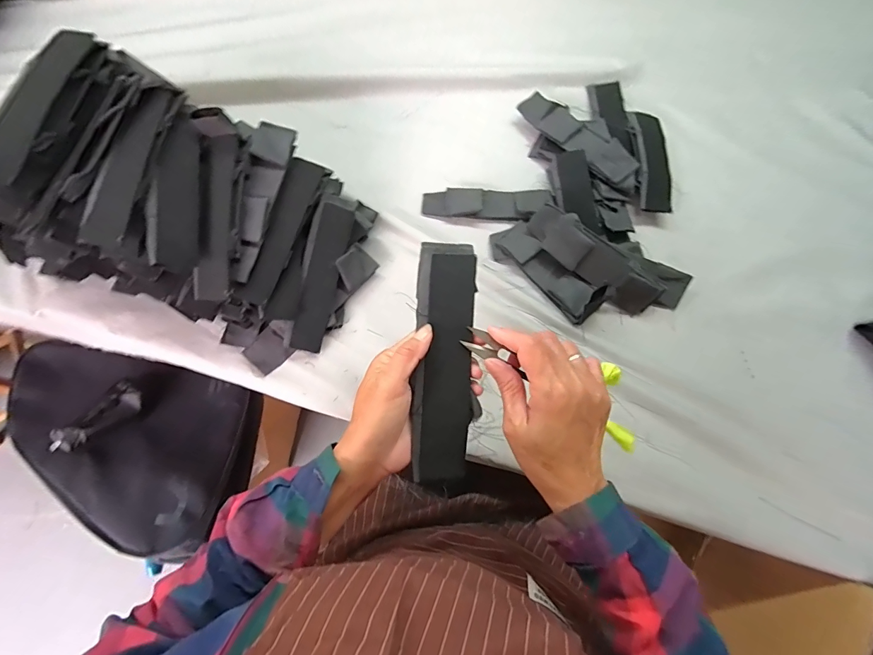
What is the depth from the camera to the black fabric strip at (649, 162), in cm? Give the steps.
Edges: (645, 113), (658, 213)
Physical size across the line of sight: about 14.3 cm
Apparent size = sqrt((658 - 645)^2 + (213 - 113)^2) = 101 px
Focal length: about 390 px
Depth = focal length * physical size / apparent size = 390 * 14.3 / 101 = 55.2 cm
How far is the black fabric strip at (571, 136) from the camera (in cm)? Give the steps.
Edges: (523, 100), (636, 184)
Physical size across the line of sight: about 20.0 cm
Apparent size = sqrt((636 - 523)^2 + (184 - 100)^2) = 141 px
Depth = focal length * physical size / apparent size = 390 * 20.0 / 141 = 55.3 cm
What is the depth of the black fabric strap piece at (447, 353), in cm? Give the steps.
Edges: (445, 243), (444, 485)
Physical size across the line of sight: about 20.2 cm
Apparent size = sqrt((445 - 444)^2 + (485 - 243)^2) = 242 px
Depth = focal length * physical size / apparent size = 390 * 20.2 / 242 = 32.6 cm
